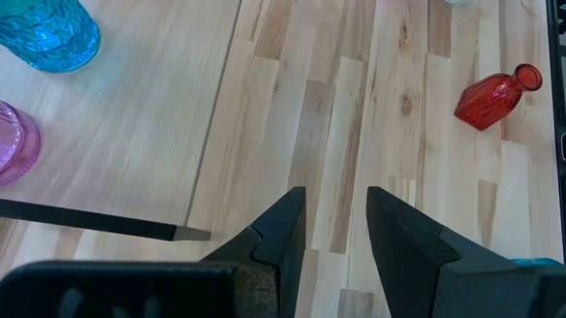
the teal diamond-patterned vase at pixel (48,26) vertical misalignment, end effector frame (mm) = up by 60
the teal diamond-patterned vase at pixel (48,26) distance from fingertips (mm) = 242
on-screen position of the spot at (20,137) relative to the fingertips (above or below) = above
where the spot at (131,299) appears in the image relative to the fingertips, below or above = below
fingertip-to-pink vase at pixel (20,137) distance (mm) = 251
